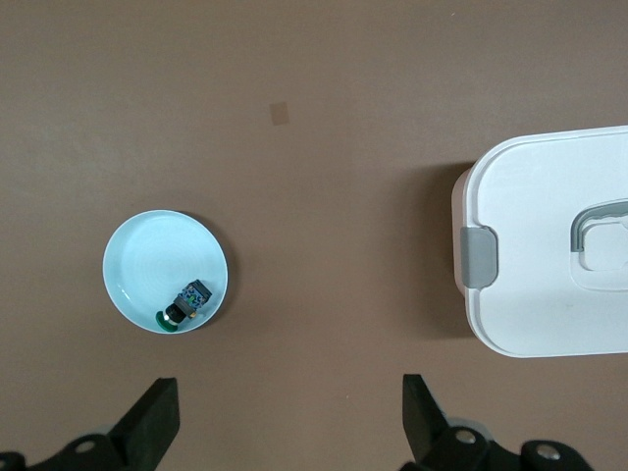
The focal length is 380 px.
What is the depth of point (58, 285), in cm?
58.1
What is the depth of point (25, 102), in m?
0.543
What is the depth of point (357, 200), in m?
0.543
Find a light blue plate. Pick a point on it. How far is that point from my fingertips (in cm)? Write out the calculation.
Where the fingertips would meet: at (293, 383), depth ≈ 16.4 cm
Light blue plate: at (162, 250), depth ≈ 56.5 cm
Forward = object depth − fingertip depth = 56.5 − 16.4 = 40.1 cm
Right of the fingertips ≈ -22.0 cm
Down from the fingertips ≈ -4.6 cm
Distance = √(forward² + right² + down²) = √(40.1² + (-22.0)² + (-4.6)²) = 46.0 cm
